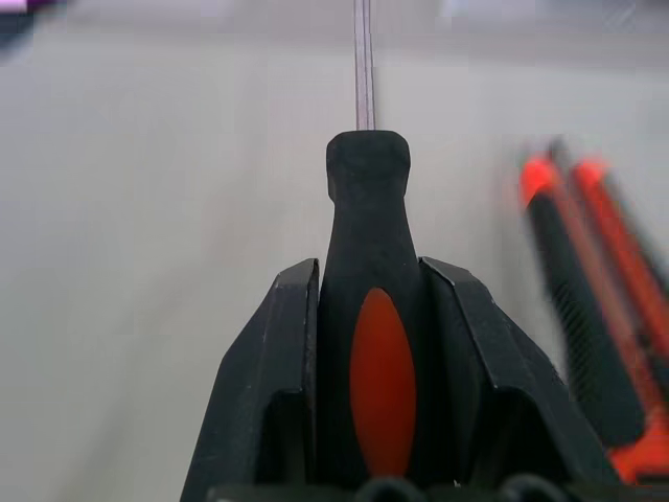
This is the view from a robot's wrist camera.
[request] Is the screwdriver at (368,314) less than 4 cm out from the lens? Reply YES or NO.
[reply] NO.
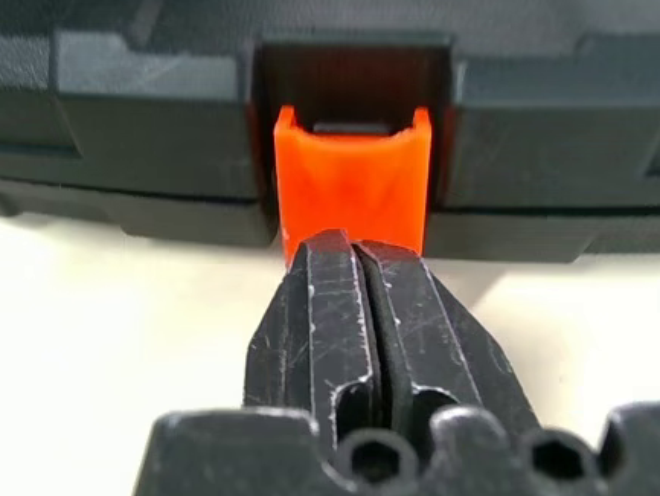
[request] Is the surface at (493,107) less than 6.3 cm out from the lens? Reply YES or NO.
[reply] NO.
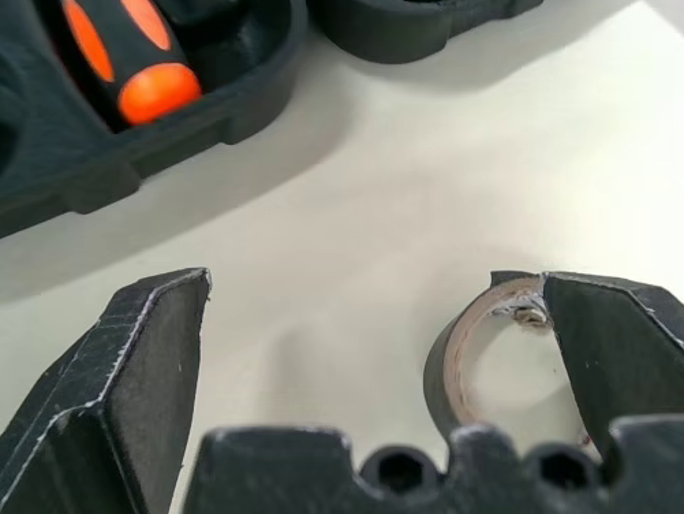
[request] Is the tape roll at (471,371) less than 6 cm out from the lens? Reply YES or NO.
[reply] NO.
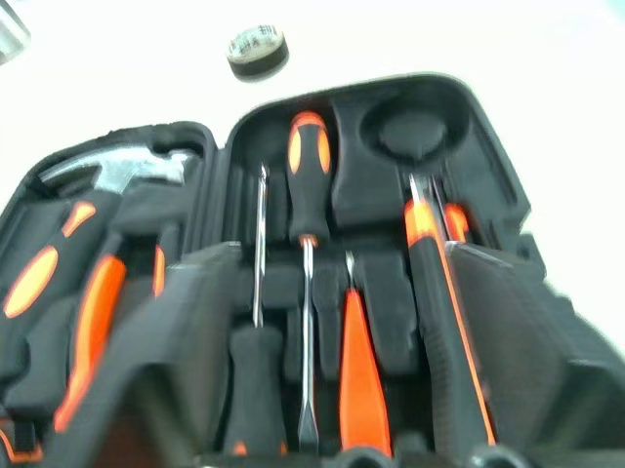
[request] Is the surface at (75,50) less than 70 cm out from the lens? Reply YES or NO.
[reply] YES.
